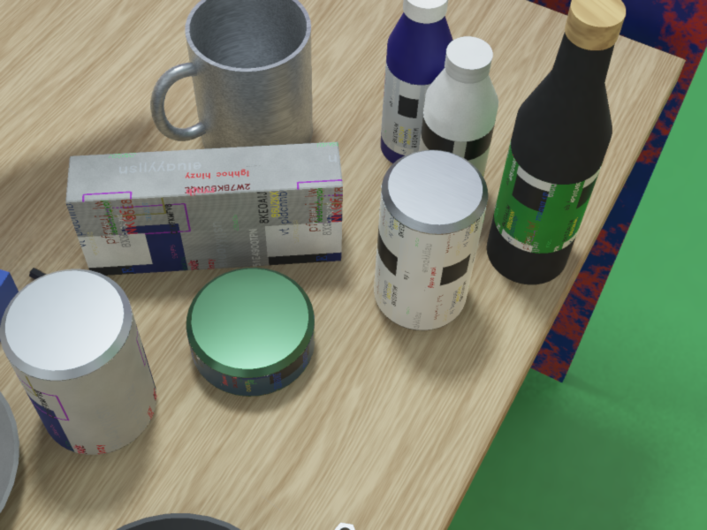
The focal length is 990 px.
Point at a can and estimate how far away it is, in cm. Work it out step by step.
Pixel: (80, 359)
Opposite edges: (25, 390), (138, 333)
Size in the image = √((138 - 25)² + (390 - 333)²) = 127 px
Actual size ≈ 7.1 cm
Distance = focal length × actual size / size in the image = 990 × 7.1 / 127 = 55.3 cm
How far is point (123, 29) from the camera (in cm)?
85.3
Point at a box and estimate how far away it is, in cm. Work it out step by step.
Pixel: (207, 208)
Opposite edges: (71, 216), (342, 202)
Size in the image = √((342 - 71)² + (216 - 202)²) = 271 px
Actual size ≈ 17.9 cm
Distance = focal length × actual size / size in the image = 990 × 17.9 / 271 = 65.4 cm
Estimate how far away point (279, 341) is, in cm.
64.3
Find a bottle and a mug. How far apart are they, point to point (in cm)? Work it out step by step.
Bottle: at (462, 104), depth ≈ 65.6 cm
Mug: at (246, 93), depth ≈ 69.4 cm
Offset across the image ≈ 14.8 cm
Depth offset = 69.4 - 65.6 = 3.8 cm
Straight-line distance = √(offset across the image² + depth offset²) = √(14.8² + 3.8²) = 15.3 cm
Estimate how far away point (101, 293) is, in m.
0.572
